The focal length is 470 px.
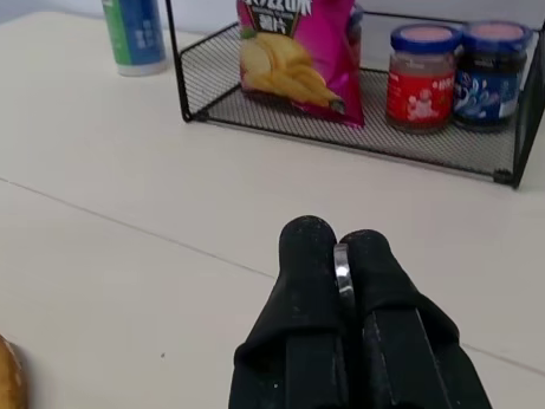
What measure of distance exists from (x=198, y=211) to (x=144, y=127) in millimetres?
149

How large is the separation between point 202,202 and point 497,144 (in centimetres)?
25.1

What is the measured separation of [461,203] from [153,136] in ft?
0.871

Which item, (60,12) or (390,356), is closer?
(390,356)

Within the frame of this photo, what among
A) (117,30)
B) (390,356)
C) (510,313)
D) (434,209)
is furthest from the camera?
(117,30)

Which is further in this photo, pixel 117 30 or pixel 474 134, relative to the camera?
pixel 117 30

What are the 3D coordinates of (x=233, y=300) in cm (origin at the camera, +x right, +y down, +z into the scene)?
(-2.1, 5.4, 26.1)

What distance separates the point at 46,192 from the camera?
1.168ft

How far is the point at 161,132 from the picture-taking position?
0.432 m

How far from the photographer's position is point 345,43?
1.268ft

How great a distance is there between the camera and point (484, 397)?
60 mm

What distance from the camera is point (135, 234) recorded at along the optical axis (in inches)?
12.27

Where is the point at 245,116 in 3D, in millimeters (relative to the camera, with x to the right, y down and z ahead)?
(-25, -83, 449)

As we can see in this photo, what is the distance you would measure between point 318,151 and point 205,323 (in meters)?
0.196

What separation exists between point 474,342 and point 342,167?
0.178m

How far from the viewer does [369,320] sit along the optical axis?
0.067 meters

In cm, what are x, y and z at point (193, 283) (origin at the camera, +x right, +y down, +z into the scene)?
(-4.5, 4.6, 27.3)

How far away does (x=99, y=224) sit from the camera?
1.055ft

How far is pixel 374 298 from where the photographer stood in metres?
0.071

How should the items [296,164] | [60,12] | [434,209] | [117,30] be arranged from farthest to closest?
[60,12]
[117,30]
[296,164]
[434,209]

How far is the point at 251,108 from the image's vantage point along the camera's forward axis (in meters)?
0.463

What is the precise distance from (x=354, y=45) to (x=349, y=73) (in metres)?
0.067

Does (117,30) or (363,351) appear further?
(117,30)
